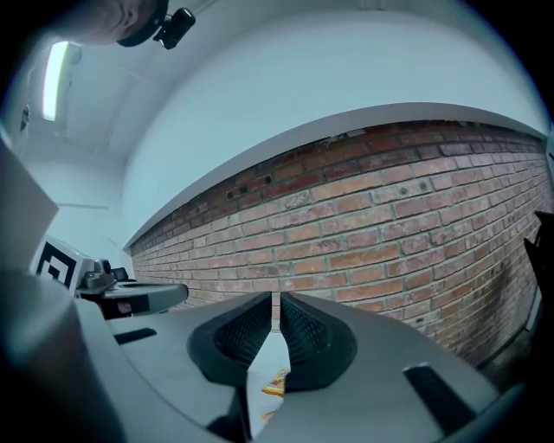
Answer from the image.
**Question:** Estimate the depth separation of point x=240, y=194 relative to point x=304, y=260.
**Answer:** 10.5cm

**Question:** Camera distance of point x=215, y=284?
**Answer:** 60.2cm

**Question:** Estimate the distance from the camera to point x=346, y=199.
**Answer:** 38.7cm

**Question:** Taking point x=369, y=273 as the closer one, how much farther is point x=170, y=259?
**Answer:** 43.3cm

**Question:** Please report the distance between the lens and point x=201, y=277.
**Answer:** 64.6cm

**Question:** Report the point-to-point distance between point x=240, y=194 and point x=369, y=273.
**Answer:** 57.1cm

